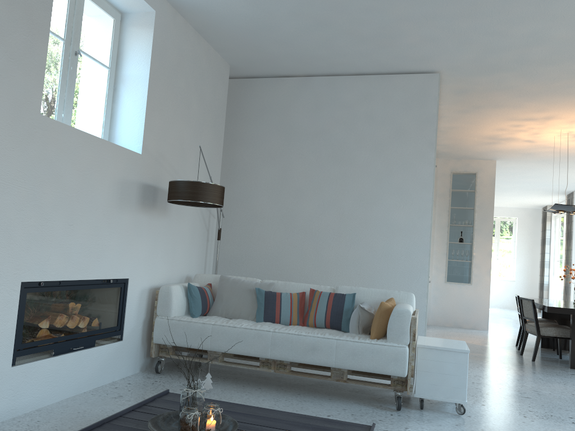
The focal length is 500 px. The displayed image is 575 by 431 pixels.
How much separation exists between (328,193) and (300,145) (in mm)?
672

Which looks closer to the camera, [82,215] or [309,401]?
[82,215]

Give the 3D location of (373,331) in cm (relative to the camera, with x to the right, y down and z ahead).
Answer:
(68, 87, 393)

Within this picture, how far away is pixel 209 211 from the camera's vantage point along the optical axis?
5420 mm

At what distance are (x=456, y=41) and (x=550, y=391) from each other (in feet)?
11.3

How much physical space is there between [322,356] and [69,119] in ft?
8.57

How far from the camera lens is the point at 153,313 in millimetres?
4427

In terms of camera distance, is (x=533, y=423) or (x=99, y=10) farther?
(x=99, y=10)

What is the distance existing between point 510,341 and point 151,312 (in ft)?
20.1

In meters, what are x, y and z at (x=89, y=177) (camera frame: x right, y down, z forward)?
(-1.39, -0.31, 3.50)

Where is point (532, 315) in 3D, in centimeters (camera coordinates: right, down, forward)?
(317, 122, 645)

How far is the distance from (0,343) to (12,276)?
0.38 m

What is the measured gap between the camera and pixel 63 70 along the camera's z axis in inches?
143

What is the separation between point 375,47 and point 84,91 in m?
2.79

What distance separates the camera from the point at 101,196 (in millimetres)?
3642

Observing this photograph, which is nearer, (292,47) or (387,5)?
(387,5)

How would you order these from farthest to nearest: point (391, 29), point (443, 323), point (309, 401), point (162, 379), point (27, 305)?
1. point (443, 323)
2. point (391, 29)
3. point (162, 379)
4. point (309, 401)
5. point (27, 305)

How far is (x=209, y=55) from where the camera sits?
523 cm

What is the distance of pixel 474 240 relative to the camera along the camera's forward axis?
949cm

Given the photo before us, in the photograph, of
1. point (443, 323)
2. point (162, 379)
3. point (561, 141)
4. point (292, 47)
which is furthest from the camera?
point (443, 323)

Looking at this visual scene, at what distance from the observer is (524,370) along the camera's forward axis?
18.6 feet

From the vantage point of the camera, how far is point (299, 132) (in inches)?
229

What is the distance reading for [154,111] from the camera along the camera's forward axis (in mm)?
4270
